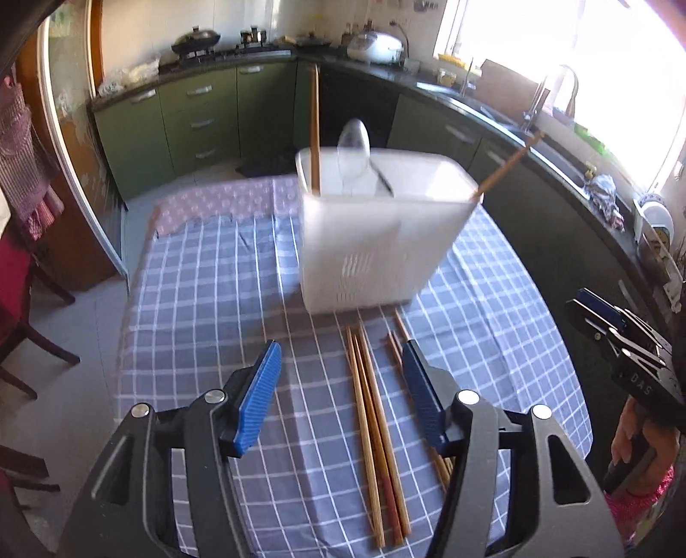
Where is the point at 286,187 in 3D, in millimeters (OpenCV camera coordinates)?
(-91, -155, 413)

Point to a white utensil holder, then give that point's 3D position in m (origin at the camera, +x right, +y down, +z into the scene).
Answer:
[373, 232], at (0.024, -0.035, 0.188)

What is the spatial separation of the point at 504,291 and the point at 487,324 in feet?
0.26

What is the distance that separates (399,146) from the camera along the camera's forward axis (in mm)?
1017

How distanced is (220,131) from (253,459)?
1753mm

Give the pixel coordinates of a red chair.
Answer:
[17,301]

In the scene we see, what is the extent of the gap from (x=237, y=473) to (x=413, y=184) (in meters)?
0.31

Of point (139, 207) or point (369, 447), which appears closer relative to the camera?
point (369, 447)

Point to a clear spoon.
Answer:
(353,141)

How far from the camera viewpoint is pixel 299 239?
347 mm

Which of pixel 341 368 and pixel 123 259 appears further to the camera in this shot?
pixel 123 259

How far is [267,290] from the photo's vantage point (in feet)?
0.97

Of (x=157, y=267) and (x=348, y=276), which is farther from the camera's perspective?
(x=157, y=267)

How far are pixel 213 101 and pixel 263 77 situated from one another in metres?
0.34

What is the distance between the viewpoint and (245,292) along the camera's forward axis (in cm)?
29.0

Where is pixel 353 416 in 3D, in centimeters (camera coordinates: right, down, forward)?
(1.2, 12.8, 22.7)

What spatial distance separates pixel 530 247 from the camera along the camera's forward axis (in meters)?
0.71

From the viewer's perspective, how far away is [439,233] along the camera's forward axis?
0.21m

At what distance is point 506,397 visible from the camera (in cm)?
24.9

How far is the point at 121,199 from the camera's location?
1209 millimetres
